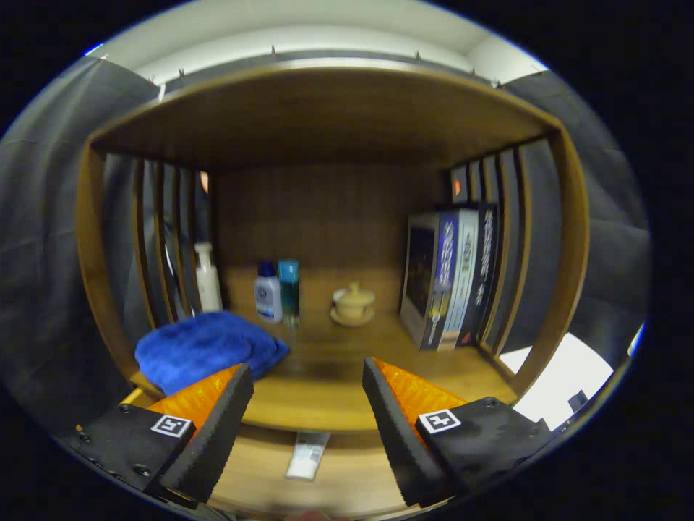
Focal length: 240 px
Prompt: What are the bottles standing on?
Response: A wooden shelf

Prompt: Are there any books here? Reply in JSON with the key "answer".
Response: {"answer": "yes"}

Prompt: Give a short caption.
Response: Gripper facing a shelf of household items

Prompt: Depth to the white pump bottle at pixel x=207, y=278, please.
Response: 401 mm

